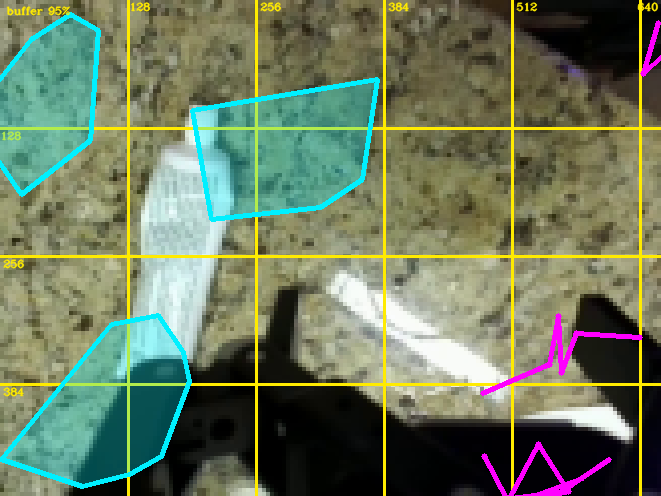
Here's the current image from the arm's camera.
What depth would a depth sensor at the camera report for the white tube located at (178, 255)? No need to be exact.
285 millimeters.
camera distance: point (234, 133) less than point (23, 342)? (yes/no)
Yes.
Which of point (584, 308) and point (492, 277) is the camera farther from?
Point (492, 277).
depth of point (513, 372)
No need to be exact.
285 millimeters.
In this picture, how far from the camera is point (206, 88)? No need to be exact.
290 millimeters.
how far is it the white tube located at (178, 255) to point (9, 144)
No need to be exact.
134 millimeters.
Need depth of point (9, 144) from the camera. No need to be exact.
317 millimeters.
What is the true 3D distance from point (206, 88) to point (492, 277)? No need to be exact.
193 millimeters.
